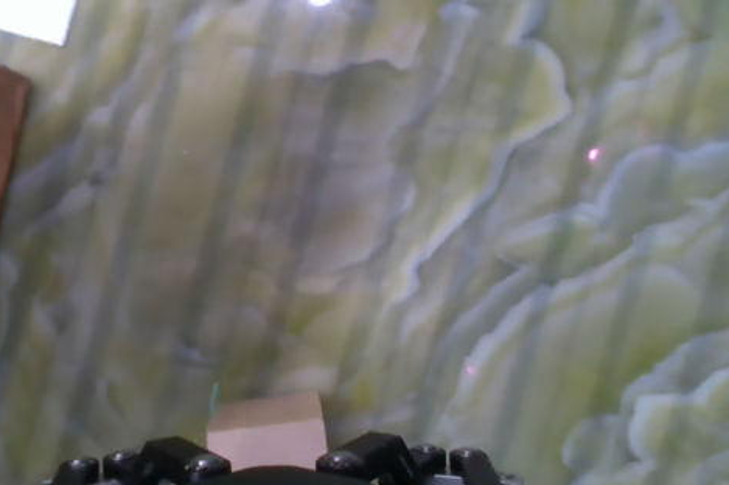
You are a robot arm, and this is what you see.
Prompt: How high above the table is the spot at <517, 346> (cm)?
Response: 0.0 cm.

